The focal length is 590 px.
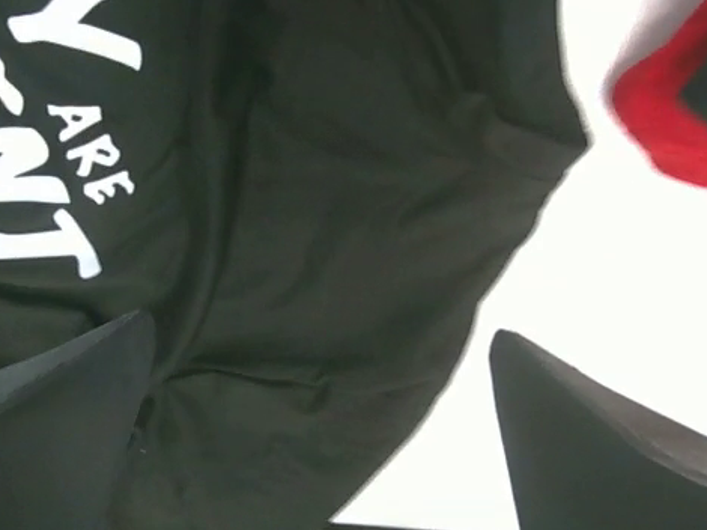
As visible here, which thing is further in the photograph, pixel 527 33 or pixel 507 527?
pixel 507 527

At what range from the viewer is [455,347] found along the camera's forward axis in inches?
12.09

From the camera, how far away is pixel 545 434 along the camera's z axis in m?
0.112

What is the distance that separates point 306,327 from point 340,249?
46 millimetres

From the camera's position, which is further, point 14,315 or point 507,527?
point 507,527

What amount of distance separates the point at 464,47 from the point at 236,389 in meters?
0.198

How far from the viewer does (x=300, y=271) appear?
27.7 cm

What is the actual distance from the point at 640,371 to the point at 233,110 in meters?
0.266

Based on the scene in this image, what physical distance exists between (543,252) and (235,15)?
0.184m

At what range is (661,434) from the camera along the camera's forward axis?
88 millimetres

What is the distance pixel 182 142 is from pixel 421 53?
4.29 inches

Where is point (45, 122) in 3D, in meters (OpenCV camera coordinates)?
(-0.133, -0.062, 0.240)

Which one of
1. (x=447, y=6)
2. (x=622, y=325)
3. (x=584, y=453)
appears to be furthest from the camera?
(x=622, y=325)

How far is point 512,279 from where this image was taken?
0.987 feet

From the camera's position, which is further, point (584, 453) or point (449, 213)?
point (449, 213)

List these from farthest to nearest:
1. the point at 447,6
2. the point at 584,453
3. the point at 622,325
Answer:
1. the point at 622,325
2. the point at 447,6
3. the point at 584,453

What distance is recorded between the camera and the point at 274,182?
0.844 ft

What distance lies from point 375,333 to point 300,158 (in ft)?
0.322

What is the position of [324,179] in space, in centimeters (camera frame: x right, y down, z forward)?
(-1.2, -3.7, 25.8)

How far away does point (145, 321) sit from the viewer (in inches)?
5.31

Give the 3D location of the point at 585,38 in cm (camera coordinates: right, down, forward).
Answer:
(9.8, -9.5, 24.7)

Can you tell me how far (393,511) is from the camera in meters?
0.365

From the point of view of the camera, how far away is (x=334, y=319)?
0.290m
